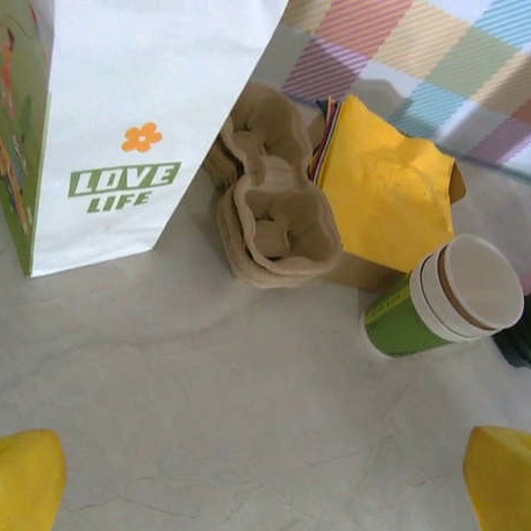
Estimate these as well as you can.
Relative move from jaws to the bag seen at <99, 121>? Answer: 8.6 cm to the left, 4.2 cm up and 18.7 cm forward.
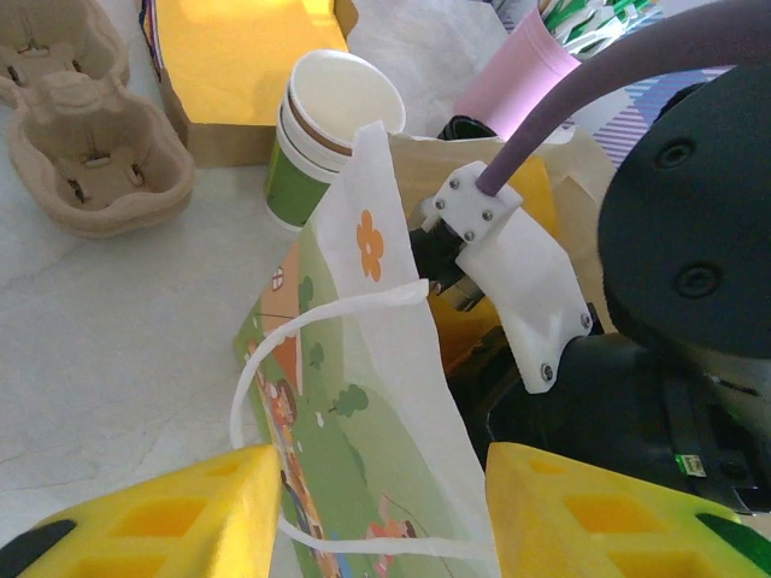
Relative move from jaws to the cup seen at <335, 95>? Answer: 3.1 cm to the left, 5.0 cm up and 29.3 cm forward.
